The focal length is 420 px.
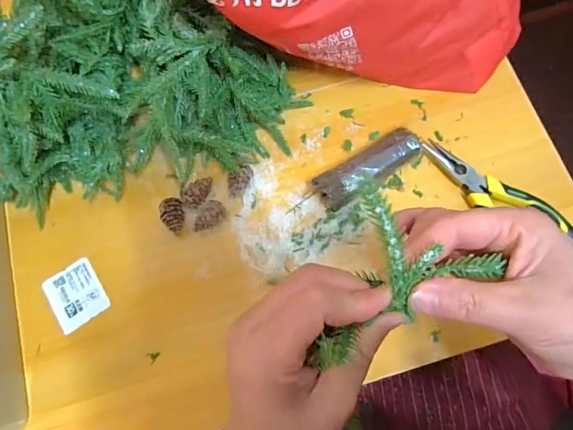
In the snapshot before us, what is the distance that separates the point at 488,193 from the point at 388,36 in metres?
0.173

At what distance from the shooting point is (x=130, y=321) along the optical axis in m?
0.402

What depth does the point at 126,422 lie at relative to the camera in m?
0.377

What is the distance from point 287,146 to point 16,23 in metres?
0.268

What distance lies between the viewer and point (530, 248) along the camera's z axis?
7.20 inches

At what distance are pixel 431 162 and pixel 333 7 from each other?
0.177 meters

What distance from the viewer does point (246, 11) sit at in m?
0.321

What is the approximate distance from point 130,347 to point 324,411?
26.5 cm

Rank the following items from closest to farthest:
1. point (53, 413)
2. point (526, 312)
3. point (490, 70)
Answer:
point (526, 312)
point (53, 413)
point (490, 70)

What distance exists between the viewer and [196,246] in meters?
0.415

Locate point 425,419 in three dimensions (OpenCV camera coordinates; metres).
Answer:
(0.136, 0.199, 0.400)

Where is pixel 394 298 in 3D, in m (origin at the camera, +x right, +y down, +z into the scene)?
(0.050, 0.038, 0.187)

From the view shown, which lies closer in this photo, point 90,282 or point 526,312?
point 526,312

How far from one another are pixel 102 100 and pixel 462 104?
0.362 metres

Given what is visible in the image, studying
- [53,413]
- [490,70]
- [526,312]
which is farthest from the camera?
[490,70]

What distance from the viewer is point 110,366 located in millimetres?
393

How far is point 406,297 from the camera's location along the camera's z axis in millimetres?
187

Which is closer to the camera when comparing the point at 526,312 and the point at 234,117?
the point at 526,312

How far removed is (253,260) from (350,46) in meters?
0.216

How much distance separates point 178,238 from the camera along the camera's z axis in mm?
418

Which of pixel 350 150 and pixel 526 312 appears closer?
pixel 526 312

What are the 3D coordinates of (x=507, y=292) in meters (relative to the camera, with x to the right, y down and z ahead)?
(0.096, 0.034, 0.176)

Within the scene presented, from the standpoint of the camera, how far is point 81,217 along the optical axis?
17.49 inches
